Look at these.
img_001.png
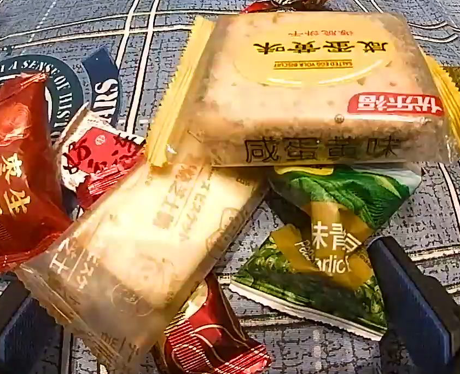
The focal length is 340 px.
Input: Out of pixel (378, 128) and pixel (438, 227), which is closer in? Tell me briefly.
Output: Pixel (378, 128) is closer to the camera.
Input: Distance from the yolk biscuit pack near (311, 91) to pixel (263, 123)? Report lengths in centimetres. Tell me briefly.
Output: Around 1.8 centimetres, point to point.
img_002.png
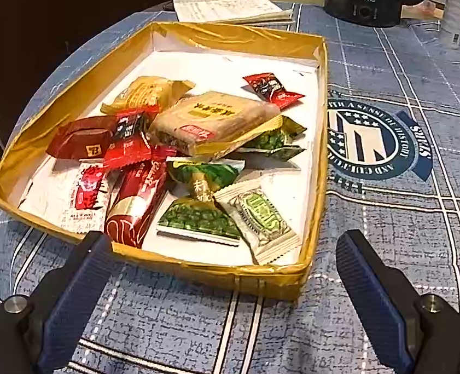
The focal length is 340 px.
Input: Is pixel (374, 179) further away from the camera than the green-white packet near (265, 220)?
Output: Yes
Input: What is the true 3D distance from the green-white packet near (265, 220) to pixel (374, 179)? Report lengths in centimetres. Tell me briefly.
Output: It's about 11.3 centimetres.
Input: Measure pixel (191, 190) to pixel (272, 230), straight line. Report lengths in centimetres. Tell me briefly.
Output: 6.0 centimetres
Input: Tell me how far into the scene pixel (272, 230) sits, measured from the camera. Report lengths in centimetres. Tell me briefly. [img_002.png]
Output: It's 20.5 centimetres away.
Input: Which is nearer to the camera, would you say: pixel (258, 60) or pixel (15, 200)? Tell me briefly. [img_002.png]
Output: I'd say pixel (15, 200).
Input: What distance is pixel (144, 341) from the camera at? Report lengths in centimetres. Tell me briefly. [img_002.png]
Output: Around 17.1 centimetres.
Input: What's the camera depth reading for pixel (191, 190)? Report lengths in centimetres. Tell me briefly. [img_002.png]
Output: It's 22.4 centimetres away.
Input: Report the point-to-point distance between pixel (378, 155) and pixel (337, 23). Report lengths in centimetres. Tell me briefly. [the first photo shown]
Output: About 5.6 centimetres apart.
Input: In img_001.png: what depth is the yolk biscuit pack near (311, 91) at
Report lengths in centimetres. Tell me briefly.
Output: 9.4 centimetres, roughly.
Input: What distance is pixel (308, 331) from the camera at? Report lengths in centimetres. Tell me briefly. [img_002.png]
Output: Looks like 17.5 centimetres.
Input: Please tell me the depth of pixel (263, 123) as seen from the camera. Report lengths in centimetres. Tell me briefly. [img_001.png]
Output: That's 9.2 centimetres.
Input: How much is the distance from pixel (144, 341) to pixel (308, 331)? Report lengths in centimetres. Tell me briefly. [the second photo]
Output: Roughly 9.1 centimetres.
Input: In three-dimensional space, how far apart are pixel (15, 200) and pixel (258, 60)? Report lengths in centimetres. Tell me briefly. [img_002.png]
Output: About 31.6 centimetres apart.
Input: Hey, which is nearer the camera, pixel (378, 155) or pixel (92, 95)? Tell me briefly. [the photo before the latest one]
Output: Pixel (378, 155) is nearer.
